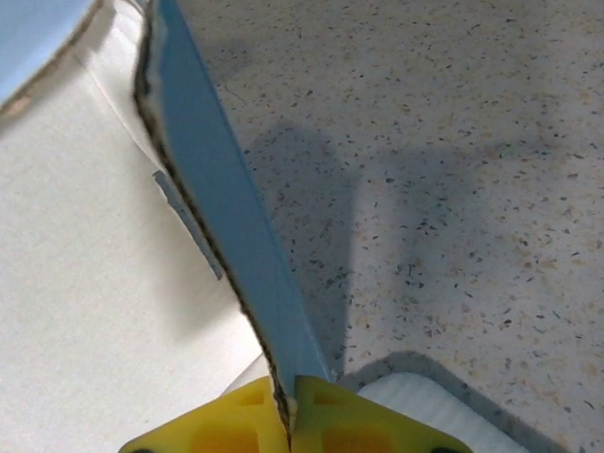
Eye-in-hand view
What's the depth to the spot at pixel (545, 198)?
17.9 centimeters

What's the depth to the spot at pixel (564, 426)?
12.9 centimeters

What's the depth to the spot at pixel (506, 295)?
15.6 centimeters

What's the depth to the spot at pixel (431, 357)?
14.7 centimeters

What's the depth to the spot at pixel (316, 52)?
27.2 centimeters

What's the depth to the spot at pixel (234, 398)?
7.8 centimeters

